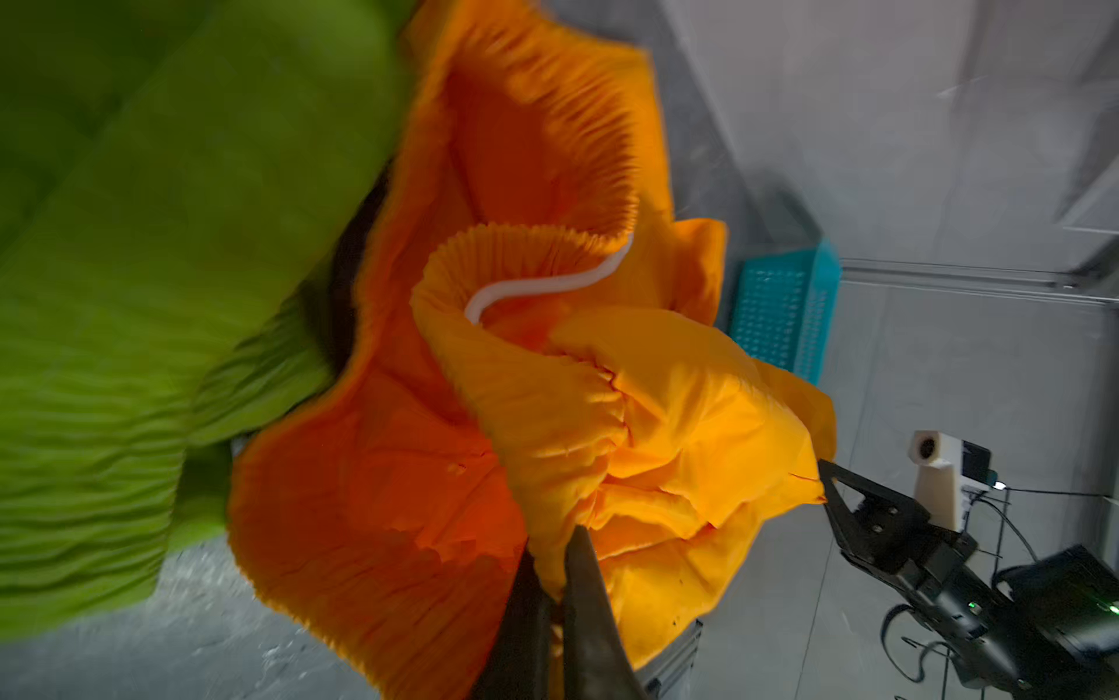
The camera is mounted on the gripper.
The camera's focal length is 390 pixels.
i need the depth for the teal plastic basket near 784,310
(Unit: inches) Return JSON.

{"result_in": 21.5}

